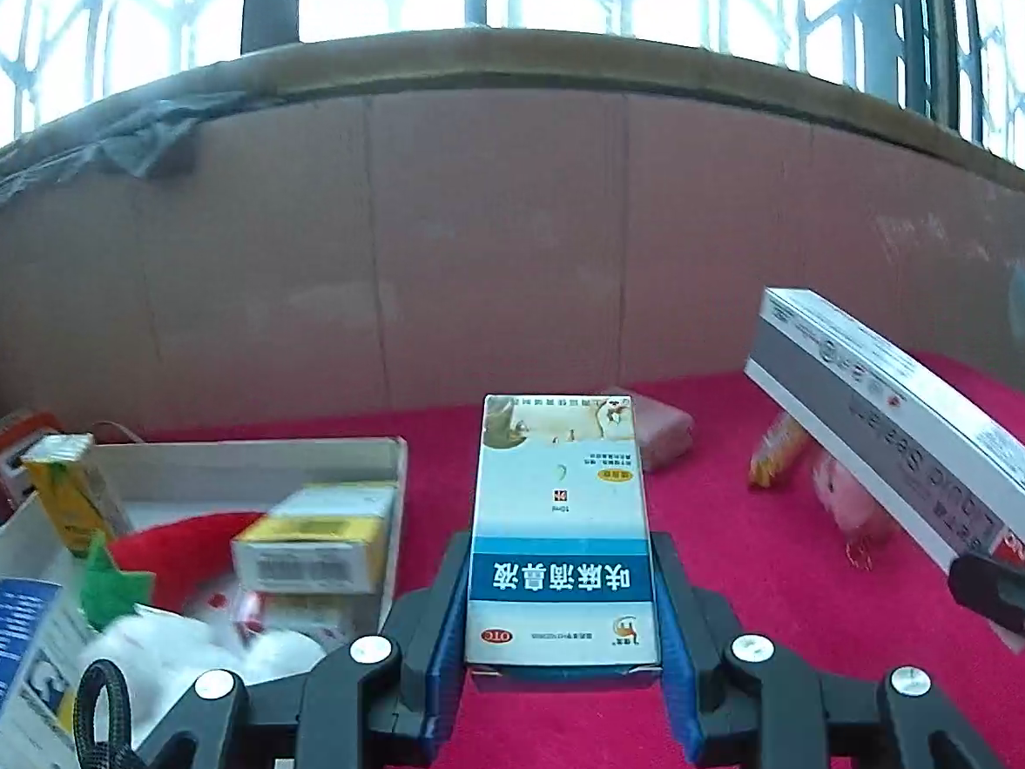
(1) What's the depth of the white tray at 358,452 in this frame, in centimeters?
Solution: 28.6 cm
(2) narrower than 1 cm, the blue-and-white medicine box at 558,535?
Solution: nope
(3) Quick one: the blue-and-white medicine box at 558,535 or the long grey-and-white box at 915,430, which is farther out from the camera?
Solution: the long grey-and-white box
